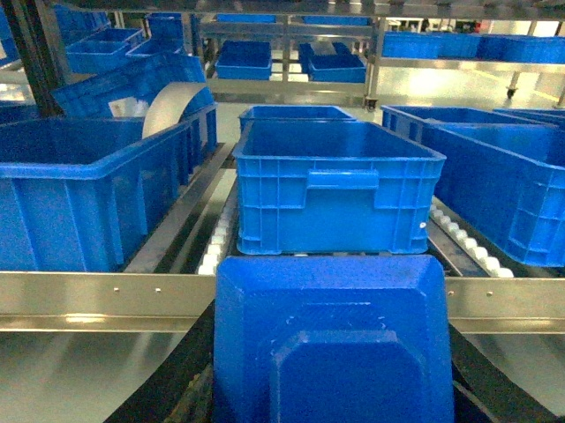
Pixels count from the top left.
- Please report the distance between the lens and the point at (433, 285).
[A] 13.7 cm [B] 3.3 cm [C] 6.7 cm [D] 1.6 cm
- C
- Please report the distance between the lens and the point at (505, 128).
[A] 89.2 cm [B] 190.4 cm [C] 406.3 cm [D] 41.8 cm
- A
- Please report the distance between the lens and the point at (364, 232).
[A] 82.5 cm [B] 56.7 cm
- B
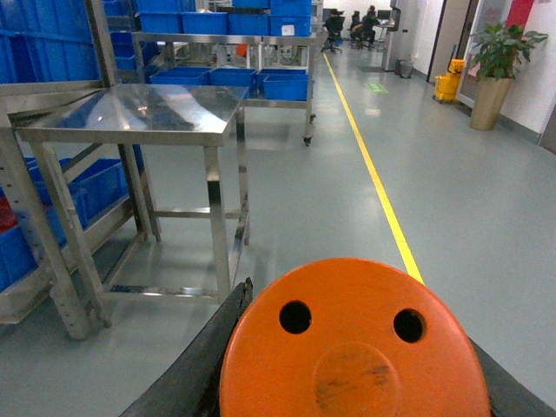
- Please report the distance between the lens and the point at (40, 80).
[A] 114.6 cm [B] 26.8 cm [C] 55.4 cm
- A
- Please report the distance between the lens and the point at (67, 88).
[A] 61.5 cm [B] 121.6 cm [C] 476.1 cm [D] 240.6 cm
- B
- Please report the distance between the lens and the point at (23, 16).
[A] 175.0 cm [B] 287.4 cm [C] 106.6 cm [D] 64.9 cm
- C
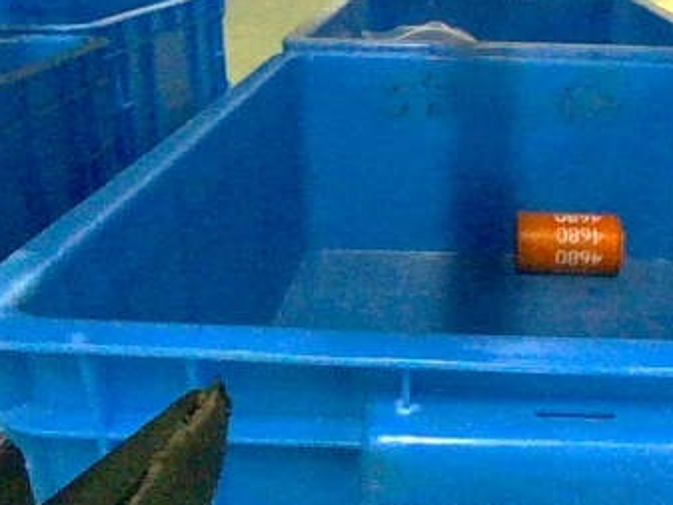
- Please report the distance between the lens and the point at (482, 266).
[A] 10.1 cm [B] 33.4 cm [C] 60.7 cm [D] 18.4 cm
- C
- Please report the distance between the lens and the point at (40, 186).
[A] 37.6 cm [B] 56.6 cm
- B
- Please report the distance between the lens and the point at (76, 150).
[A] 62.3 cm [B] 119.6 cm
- A
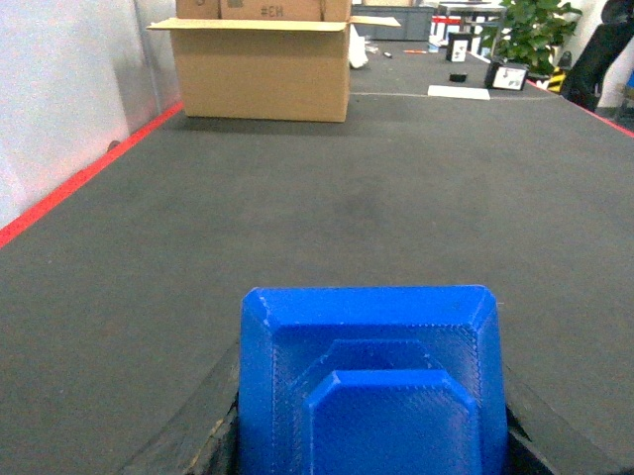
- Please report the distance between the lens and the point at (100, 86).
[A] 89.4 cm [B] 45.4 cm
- A
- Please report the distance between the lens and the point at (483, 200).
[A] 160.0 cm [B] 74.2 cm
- B
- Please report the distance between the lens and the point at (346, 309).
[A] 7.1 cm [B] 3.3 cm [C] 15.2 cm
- A
